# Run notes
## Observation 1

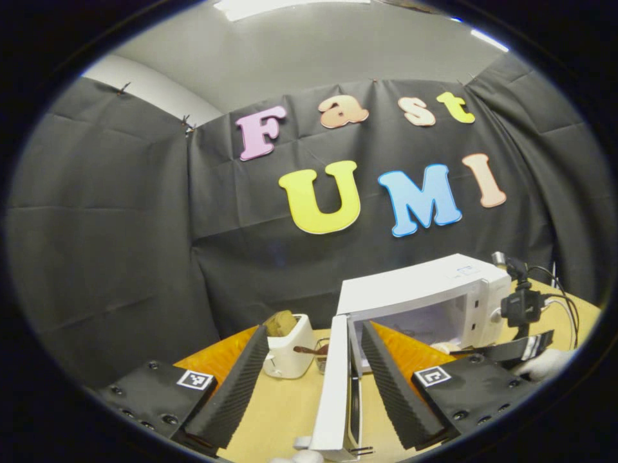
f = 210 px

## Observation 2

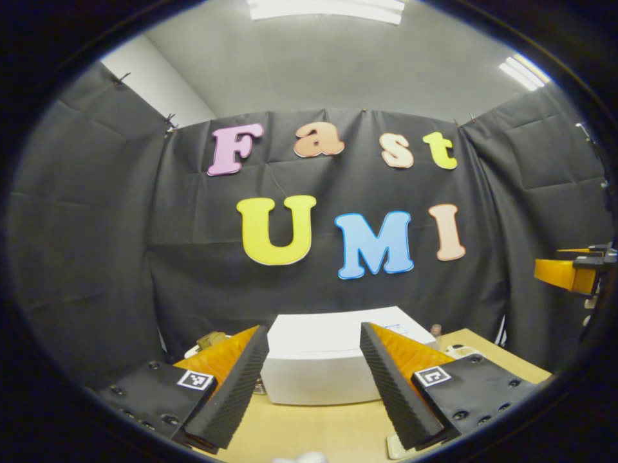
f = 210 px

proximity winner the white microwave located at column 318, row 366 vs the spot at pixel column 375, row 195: white microwave located at column 318, row 366
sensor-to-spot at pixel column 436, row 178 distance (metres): 0.99
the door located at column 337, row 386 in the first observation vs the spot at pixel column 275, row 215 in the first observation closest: door located at column 337, row 386 in the first observation
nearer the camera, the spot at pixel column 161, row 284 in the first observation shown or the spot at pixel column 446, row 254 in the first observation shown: spot at pixel column 161, row 284 in the first observation shown
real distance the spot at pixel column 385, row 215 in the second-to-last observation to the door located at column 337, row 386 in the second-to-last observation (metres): 0.78
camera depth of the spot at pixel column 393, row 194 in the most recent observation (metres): 0.96
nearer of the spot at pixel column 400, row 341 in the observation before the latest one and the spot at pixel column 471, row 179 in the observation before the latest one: spot at pixel column 400, row 341 in the observation before the latest one
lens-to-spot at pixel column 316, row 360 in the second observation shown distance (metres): 0.38
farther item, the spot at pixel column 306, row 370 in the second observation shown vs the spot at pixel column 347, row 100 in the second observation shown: spot at pixel column 347, row 100 in the second observation shown
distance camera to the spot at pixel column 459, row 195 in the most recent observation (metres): 0.95
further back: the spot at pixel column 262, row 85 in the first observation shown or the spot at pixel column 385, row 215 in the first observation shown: spot at pixel column 262, row 85 in the first observation shown
